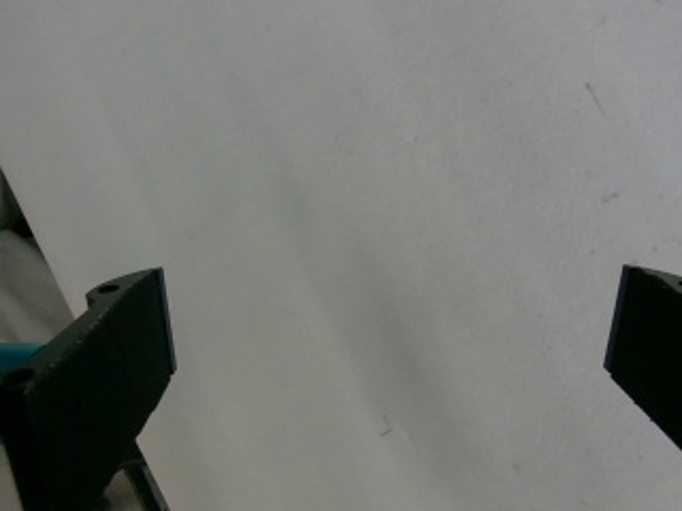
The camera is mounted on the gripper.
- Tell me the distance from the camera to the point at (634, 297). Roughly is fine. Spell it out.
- nine centimetres
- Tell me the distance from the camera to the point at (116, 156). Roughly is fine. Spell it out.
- twenty-one centimetres
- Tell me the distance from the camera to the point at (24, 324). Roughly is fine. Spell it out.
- thirty-three centimetres
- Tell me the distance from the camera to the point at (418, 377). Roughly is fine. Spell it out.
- nineteen centimetres
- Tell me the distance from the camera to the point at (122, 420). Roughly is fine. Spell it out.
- eight centimetres
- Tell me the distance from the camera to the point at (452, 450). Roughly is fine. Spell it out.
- nineteen centimetres
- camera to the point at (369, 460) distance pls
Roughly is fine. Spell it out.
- nineteen centimetres
